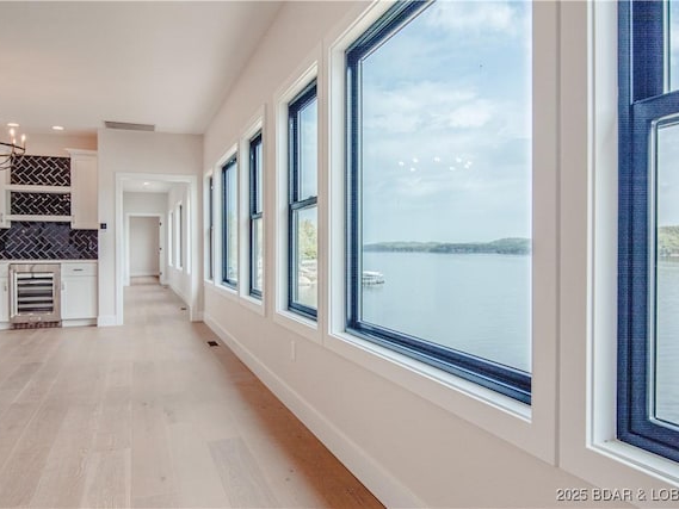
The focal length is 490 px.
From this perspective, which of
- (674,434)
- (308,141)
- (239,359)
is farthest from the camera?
(239,359)

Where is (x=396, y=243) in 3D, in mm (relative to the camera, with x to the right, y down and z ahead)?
(266, -50, 2292)

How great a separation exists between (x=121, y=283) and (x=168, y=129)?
2341mm

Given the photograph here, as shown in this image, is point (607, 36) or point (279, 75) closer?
point (607, 36)

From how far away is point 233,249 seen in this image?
6022mm

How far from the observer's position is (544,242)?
1.27 meters

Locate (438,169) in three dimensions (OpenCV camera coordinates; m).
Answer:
(0.40, -0.34, 1.99)

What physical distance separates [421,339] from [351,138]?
45.1 inches

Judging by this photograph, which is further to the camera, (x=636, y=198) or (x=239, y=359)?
(x=239, y=359)

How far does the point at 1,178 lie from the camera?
22.6ft

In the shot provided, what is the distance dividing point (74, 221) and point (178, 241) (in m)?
4.48

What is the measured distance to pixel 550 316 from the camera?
124cm

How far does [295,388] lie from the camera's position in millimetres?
3300

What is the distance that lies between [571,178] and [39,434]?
314 cm

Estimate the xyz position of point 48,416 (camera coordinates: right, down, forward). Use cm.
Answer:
(-189, 105, 323)

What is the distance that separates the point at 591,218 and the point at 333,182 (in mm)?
1666

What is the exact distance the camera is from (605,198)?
1.14 meters

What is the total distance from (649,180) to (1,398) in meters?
4.20

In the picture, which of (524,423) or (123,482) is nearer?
(524,423)

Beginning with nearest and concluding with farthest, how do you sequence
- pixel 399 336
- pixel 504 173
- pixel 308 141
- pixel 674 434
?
1. pixel 674 434
2. pixel 504 173
3. pixel 399 336
4. pixel 308 141

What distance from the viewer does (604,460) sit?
3.60 feet

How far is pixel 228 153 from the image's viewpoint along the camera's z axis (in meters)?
5.74

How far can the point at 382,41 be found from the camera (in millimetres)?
2351
